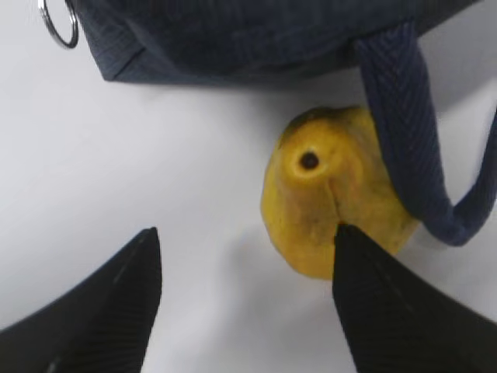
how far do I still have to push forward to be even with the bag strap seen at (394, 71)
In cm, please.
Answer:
0.6 cm
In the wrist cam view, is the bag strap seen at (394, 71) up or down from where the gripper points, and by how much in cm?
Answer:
5.5 cm up
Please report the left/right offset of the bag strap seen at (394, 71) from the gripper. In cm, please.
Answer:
4.1 cm right
